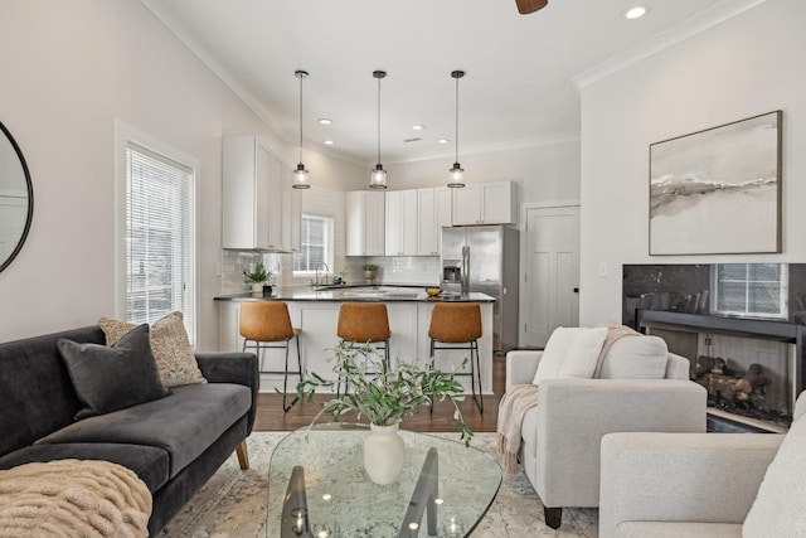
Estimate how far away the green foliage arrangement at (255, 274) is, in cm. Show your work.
Edge pixels: (243, 273), (271, 273)
Actual span ≈ 30.0 cm
Span in pixels = 271 − 243 = 28 px
Focal length ≈ 450 px
Distance from the camera = focal length × actual span ÷ span in pixels = 450 × 30.0 ÷ 28 = 482.1 cm
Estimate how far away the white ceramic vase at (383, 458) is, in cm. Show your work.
Edge pixels: (383, 425), (383, 485)
Actual span ≈ 21.2 cm
Span in pixels = 485 − 425 = 60 px
Distance from the camera = focal length × actual span ÷ span in pixels = 450 × 21.2 ÷ 60 = 159.0 cm
